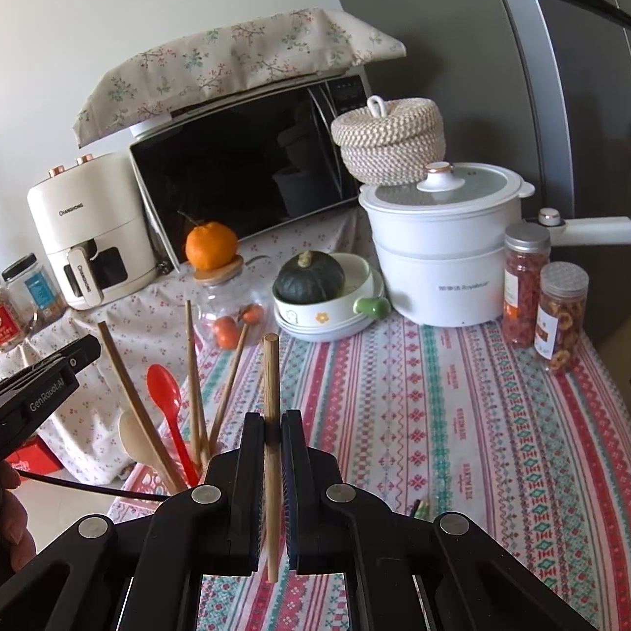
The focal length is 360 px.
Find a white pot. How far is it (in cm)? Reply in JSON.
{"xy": [438, 231], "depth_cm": 38.3}
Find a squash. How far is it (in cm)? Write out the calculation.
Location: (313, 277)
Edges: (277, 277), (344, 277)
Size in the image = 344 - 277 = 67 px
Real size: about 10.1 cm
Depth = focal length * real size / size in the image = 360 * 10.1 / 67 = 54.3 cm
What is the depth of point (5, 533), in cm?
12.3
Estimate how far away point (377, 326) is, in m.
0.529
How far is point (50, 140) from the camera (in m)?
0.744
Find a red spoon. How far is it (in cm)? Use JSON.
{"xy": [162, 388], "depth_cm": 28.5}
